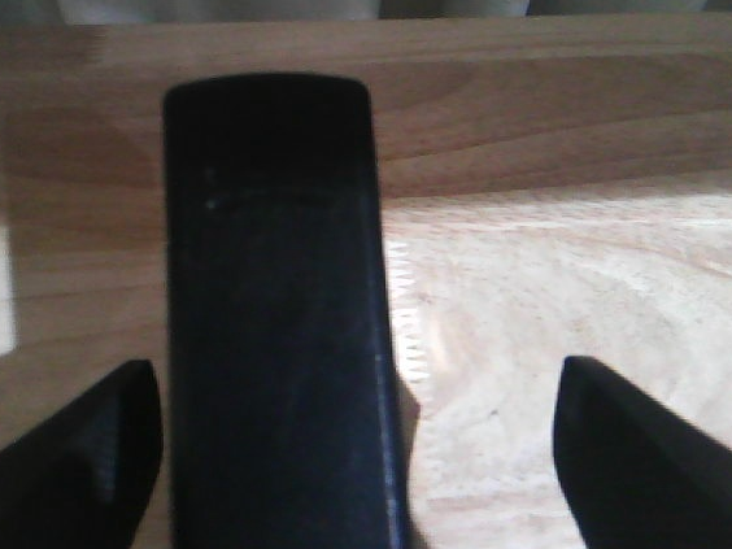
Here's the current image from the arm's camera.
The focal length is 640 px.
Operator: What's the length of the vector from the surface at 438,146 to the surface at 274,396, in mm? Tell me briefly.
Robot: Looks like 144 mm.
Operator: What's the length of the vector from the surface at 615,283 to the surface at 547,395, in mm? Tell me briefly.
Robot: Looks like 44 mm.
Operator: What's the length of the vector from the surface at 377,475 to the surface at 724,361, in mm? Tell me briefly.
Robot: Looks like 136 mm.
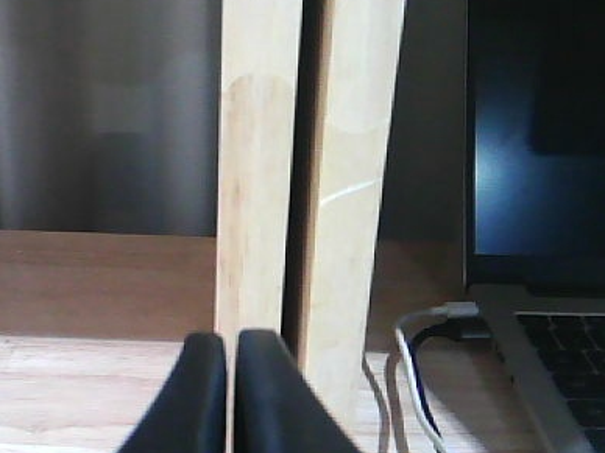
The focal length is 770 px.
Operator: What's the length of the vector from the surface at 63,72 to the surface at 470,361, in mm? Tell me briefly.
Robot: Looks like 361 mm.
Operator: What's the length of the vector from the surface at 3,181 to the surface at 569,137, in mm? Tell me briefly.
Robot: Looks like 416 mm.
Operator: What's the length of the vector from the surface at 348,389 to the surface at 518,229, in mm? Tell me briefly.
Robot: Looks like 270 mm.
